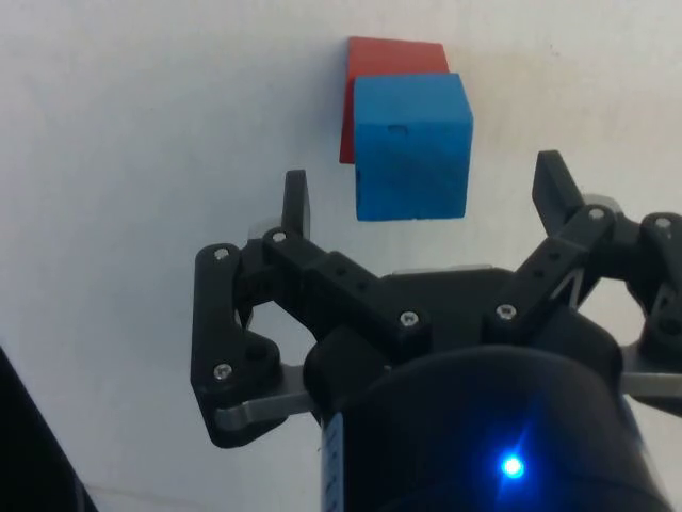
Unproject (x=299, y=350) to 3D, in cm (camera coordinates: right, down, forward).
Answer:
(-3.3, 6.3, 48.9)

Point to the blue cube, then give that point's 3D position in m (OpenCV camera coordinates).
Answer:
(409, 144), at (0.028, -0.052, 0.275)

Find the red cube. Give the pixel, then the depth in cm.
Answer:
(396, 58), 32.8 cm

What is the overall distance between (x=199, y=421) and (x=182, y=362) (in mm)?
71

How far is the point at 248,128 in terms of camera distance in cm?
38.1

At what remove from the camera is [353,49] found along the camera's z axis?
13.16 inches

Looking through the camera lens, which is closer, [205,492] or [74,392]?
[74,392]

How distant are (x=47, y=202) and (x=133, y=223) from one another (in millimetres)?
54

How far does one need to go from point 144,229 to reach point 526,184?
0.809 ft

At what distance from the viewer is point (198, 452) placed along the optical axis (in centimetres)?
57.3

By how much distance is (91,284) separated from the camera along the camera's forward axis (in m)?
0.459

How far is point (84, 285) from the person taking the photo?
0.459 m

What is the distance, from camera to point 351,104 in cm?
31.8

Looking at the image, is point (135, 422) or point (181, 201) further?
point (135, 422)

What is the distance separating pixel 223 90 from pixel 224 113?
1.4 cm

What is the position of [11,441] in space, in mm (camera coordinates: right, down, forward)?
(-465, 243, 916)

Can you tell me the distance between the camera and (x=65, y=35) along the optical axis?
1.154 feet

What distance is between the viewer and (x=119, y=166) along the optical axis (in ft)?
1.312
